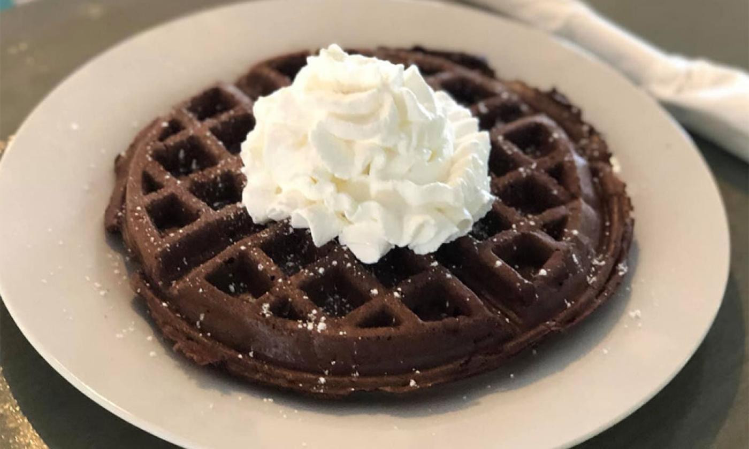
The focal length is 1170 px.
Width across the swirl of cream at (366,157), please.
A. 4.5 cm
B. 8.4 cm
B. 8.4 cm
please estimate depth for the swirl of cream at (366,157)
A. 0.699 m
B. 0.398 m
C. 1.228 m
B. 0.398 m
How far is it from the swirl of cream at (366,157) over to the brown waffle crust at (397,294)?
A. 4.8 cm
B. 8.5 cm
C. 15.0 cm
A. 4.8 cm
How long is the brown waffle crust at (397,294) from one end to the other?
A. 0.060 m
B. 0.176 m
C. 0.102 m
B. 0.176 m
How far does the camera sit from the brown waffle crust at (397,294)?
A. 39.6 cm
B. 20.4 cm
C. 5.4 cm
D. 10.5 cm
A. 39.6 cm
